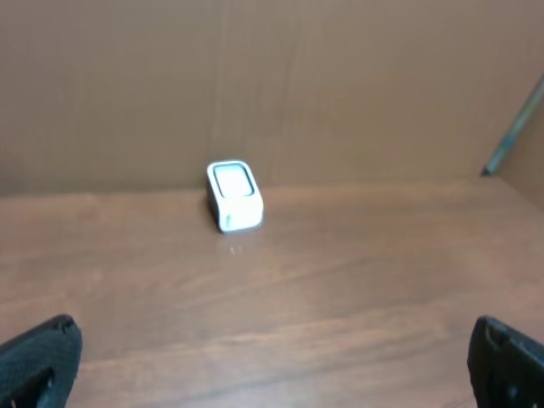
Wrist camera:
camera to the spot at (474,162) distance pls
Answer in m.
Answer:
Around 1.045 metres.
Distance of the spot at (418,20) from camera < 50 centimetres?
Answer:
No.
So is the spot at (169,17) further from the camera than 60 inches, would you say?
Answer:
No.
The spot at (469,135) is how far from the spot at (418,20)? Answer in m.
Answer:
Around 0.380 metres.
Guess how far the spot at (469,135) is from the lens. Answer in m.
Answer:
Around 0.974 metres.
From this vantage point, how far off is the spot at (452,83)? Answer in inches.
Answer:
Around 33.6 inches.
